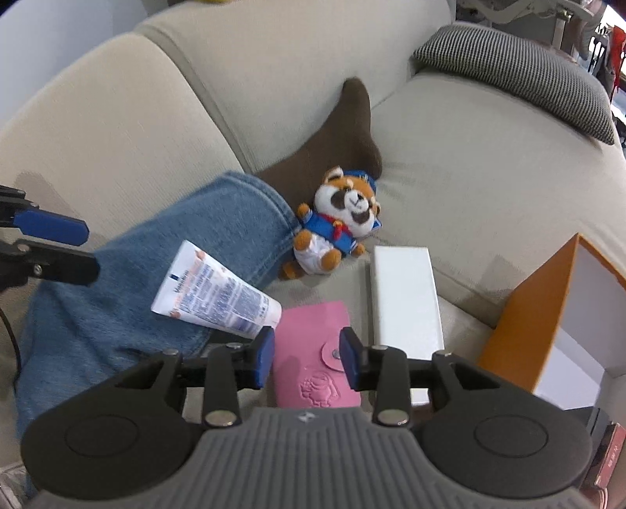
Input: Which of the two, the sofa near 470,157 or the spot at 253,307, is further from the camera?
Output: the sofa near 470,157
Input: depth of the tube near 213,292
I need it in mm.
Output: 213 millimeters
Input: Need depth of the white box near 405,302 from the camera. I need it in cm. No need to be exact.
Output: 25 centimeters
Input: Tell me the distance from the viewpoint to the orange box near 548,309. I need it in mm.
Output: 150 millimeters
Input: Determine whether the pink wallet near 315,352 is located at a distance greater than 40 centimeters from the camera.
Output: no
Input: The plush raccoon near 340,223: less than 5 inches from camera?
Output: no
